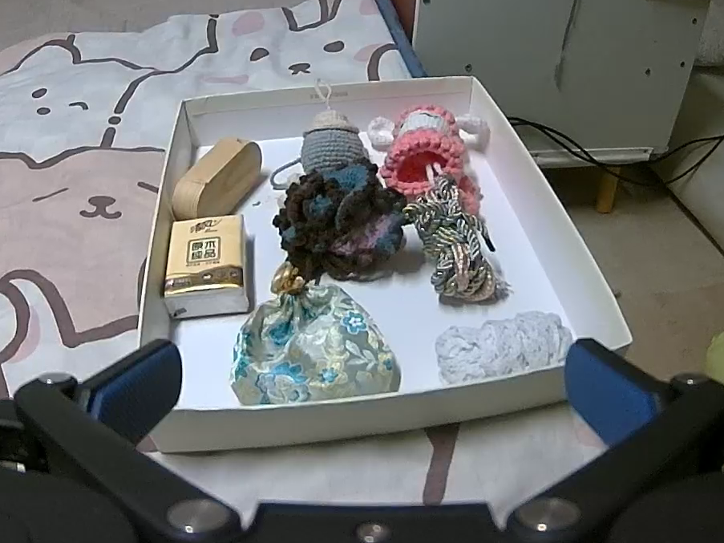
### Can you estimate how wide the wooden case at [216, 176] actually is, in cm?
approx. 4.7 cm

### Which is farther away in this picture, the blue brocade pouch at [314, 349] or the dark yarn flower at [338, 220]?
the dark yarn flower

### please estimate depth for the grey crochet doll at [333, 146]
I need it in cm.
approx. 45.3 cm

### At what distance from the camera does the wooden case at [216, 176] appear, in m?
approx. 0.423 m

